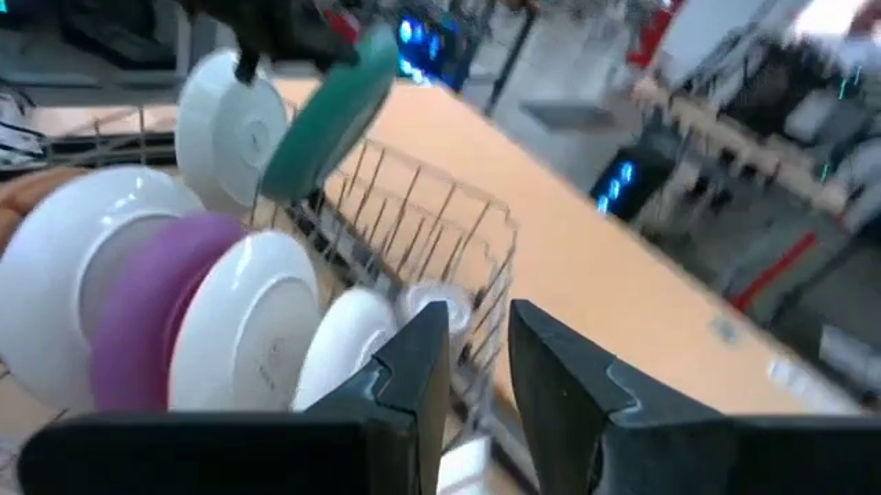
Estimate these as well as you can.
**Distance the end effector must still advance to draw even with the white plate @ (114, 205)?
Options: 254 millimetres | 481 millimetres | 71 millimetres | 134 millimetres**
254 millimetres

**Along the approach direction, how far must the gripper still advance to reach the green plate @ (335, 117)?
Options: 256 millimetres | 363 millimetres**
363 millimetres

**Relative to the gripper, how far over to the left or right is the white plate @ (114, 205)?
Options: right: 272 millimetres | left: 272 millimetres**
left: 272 millimetres

**Horizontally speaking, is the green plate @ (335, 117) right of the tool tip?
Options: Yes | No**
No

